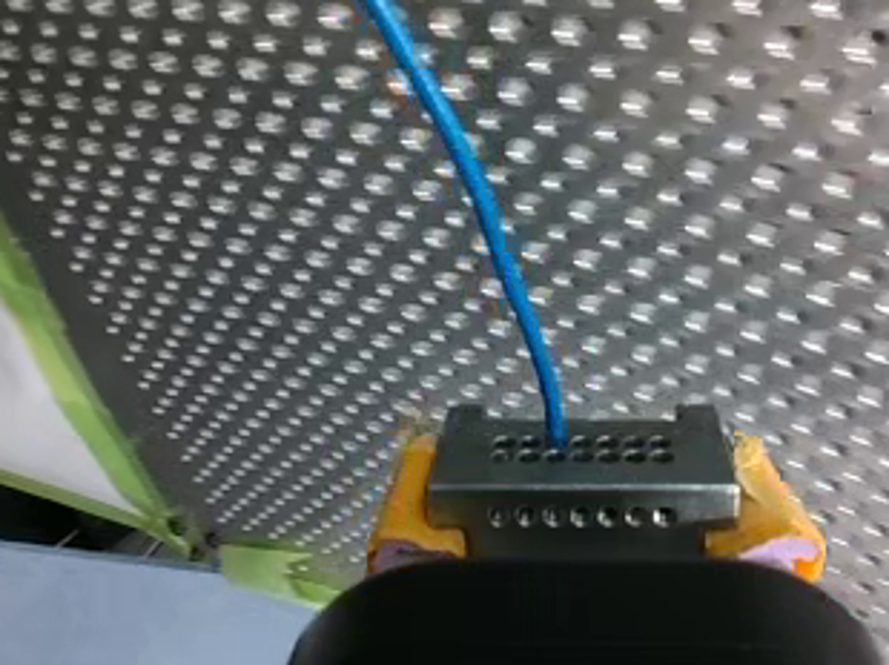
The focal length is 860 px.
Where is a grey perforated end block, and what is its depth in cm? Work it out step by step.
Position in the image: (623, 494)
Opposite edges: (431, 481), (735, 481)
Size in pixels = 735 - 431 = 304 px
Actual size ≈ 4.0 cm
Distance = focal length × actual size / size in pixels = 860 × 4.0 / 304 = 11.3 cm
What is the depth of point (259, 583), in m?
0.56
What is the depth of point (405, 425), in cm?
40.6
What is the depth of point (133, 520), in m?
0.62
